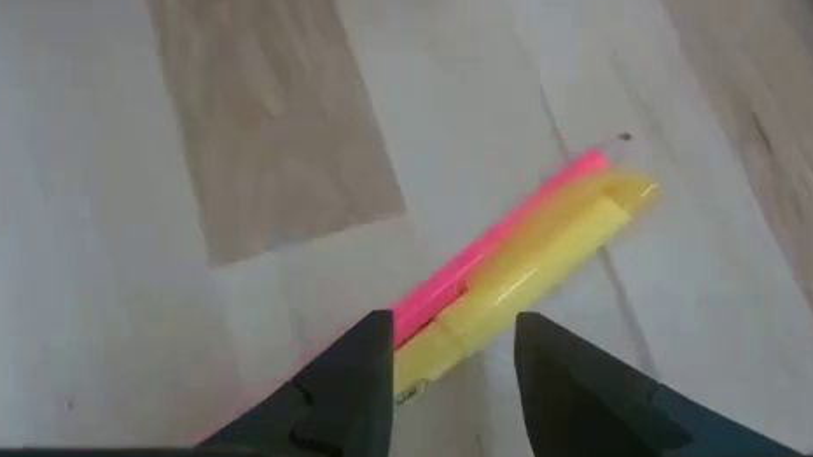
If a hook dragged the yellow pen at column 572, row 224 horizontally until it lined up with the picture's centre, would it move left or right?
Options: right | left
left
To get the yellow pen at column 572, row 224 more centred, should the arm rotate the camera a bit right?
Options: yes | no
yes
